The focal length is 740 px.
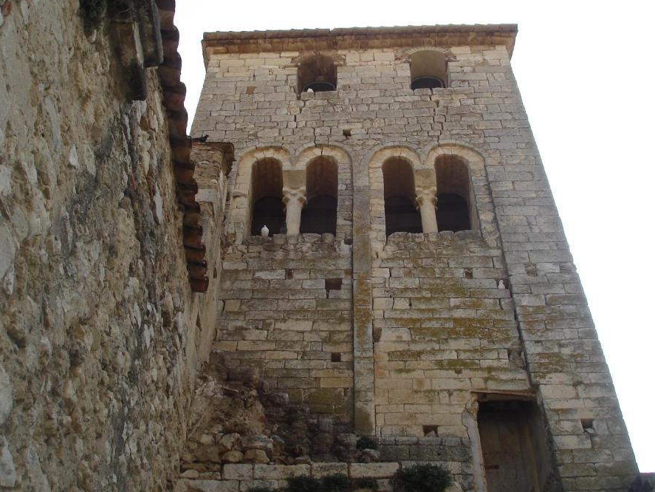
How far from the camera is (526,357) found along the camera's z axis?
7.99 metres

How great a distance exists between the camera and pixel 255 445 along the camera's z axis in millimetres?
6603

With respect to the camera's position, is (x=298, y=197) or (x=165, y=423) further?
(x=298, y=197)

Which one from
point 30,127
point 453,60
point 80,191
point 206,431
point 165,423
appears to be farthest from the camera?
point 453,60

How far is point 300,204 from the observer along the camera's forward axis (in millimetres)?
10506

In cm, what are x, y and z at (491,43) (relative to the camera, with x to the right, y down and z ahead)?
(301, -373, 1353)

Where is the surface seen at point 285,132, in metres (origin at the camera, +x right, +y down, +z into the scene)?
(-0.66, -1.77, 11.58)

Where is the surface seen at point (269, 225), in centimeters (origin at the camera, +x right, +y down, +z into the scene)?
(-85, -30, 1088)

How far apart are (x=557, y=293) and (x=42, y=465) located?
6766mm

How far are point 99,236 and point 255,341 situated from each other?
455 centimetres

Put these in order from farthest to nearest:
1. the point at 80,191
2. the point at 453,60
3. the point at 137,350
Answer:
the point at 453,60, the point at 137,350, the point at 80,191

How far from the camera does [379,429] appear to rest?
742cm

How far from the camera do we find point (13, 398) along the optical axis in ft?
9.49

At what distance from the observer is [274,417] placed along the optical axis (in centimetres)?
744

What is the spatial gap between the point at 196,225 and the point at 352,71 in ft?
24.9

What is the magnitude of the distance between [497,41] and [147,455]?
10792 millimetres

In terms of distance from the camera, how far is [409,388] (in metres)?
7.81

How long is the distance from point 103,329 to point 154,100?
182 centimetres

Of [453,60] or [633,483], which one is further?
[453,60]

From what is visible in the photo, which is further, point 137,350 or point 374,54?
point 374,54

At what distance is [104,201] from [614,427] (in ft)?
18.4

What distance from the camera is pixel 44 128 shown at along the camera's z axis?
317 cm

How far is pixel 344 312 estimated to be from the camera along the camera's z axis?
8.66 meters
